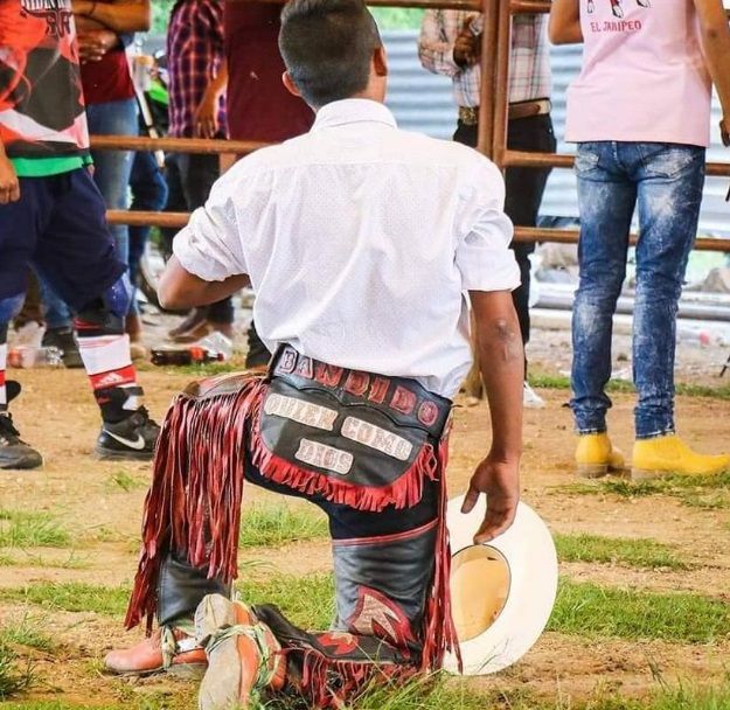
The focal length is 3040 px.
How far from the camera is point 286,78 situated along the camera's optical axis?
5154mm

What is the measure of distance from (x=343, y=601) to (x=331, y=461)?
0.31 metres

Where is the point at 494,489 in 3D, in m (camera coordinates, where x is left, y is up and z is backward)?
(-0.21, -0.22, -5.04)

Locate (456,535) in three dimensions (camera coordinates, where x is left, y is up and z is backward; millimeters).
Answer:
(-167, -330, -5567)

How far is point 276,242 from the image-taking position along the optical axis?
484 cm

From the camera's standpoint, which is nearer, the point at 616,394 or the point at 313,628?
the point at 313,628

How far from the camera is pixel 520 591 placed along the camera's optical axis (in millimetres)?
5403

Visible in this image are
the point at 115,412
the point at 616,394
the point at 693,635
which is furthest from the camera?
the point at 616,394

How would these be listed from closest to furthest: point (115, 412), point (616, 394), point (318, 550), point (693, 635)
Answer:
point (693, 635) → point (318, 550) → point (115, 412) → point (616, 394)

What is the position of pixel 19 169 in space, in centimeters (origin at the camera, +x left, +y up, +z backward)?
(96, 51, -846)

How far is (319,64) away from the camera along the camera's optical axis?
5.00 metres

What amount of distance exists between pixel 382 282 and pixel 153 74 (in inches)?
533

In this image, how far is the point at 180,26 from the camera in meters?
13.8

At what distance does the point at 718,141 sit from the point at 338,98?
12.1 meters

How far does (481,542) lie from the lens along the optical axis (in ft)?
17.0

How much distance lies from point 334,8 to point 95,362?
4.18m

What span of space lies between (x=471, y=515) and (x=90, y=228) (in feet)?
11.3

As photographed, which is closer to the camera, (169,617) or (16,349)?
(169,617)

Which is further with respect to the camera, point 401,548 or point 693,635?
point 693,635

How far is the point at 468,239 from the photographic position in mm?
4837

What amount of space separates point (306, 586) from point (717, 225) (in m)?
10.0

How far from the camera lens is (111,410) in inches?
360

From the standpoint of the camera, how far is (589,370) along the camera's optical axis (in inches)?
352
